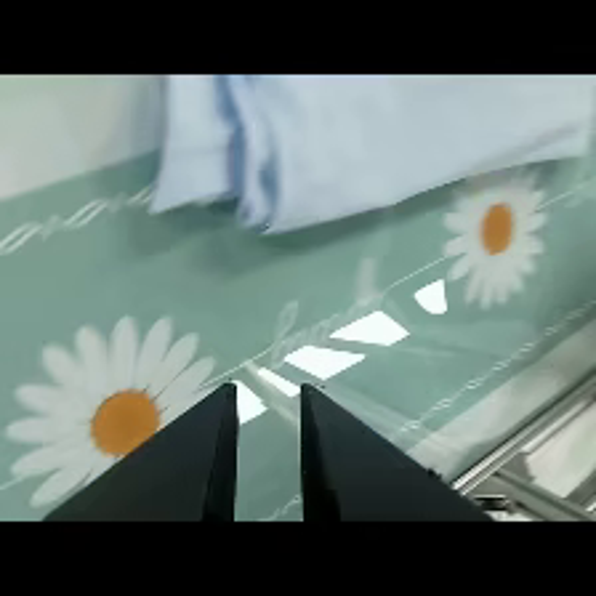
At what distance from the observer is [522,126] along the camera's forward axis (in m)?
0.473

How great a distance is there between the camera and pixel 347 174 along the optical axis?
39.0cm

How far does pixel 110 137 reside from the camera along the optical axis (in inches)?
11.95

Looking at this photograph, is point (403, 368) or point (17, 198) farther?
point (403, 368)

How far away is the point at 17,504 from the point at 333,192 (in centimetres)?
24.1

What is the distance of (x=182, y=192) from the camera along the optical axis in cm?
33.0

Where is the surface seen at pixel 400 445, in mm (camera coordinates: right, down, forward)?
(89, 100, 465)

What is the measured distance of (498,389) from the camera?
20.41 inches

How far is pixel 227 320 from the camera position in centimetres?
36.0

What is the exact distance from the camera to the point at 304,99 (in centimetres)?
36.2

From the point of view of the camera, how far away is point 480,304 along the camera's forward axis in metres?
0.483

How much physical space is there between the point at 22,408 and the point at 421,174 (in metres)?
0.284

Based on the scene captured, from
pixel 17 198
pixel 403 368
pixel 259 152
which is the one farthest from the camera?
pixel 403 368

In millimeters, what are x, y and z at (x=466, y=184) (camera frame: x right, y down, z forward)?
(134, -88, 452)

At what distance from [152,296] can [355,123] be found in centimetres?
16.3

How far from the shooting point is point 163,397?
34.8 cm

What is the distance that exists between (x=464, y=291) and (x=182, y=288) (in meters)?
0.228

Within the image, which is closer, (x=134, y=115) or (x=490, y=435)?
(x=134, y=115)

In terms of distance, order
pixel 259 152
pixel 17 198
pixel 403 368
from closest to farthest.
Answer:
pixel 17 198 → pixel 259 152 → pixel 403 368

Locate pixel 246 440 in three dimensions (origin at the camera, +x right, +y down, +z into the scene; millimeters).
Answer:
(-19, 80, 385)

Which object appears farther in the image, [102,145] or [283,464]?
[283,464]

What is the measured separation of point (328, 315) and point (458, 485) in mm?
205

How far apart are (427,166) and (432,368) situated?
145 mm
